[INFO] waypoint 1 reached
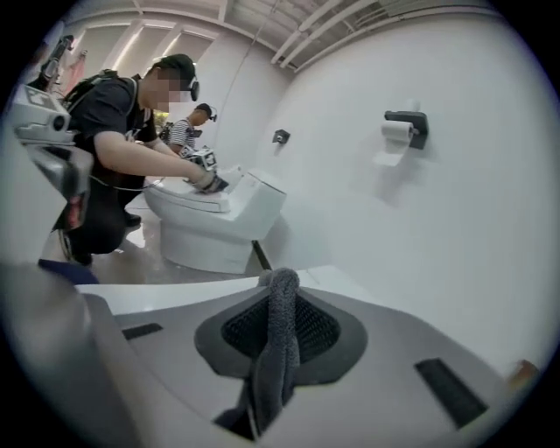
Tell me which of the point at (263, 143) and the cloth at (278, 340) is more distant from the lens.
The point at (263, 143) is the farther one.

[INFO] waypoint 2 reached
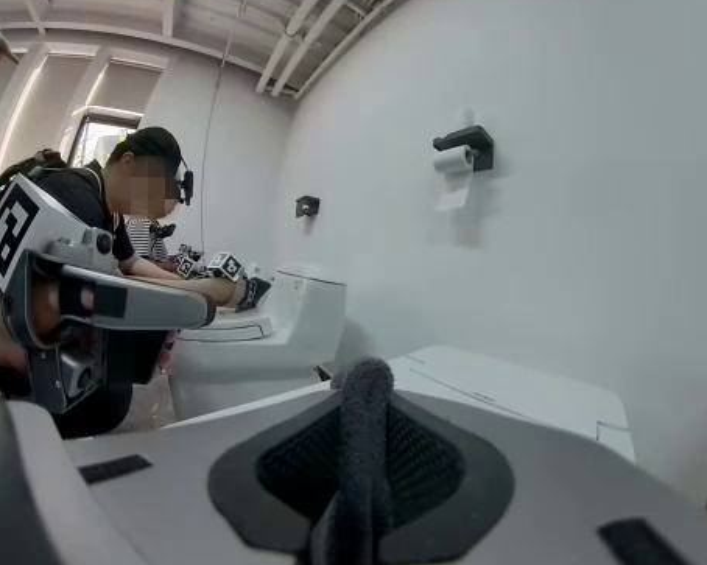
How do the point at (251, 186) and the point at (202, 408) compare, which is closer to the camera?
Looks like the point at (202, 408).

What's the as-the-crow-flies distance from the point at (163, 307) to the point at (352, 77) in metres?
They're about 1.937 meters apart.

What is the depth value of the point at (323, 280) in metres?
I'd say 0.835 meters.

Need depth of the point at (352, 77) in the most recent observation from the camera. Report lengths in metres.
The camera is 1.360 meters from the point at (352, 77) in the most recent observation.

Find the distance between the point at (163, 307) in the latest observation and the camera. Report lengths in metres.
0.125 meters, roughly.

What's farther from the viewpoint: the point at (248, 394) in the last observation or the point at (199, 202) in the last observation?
The point at (199, 202) in the last observation is farther.

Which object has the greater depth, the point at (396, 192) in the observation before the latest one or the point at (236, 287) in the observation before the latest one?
Looks like the point at (396, 192) in the observation before the latest one.

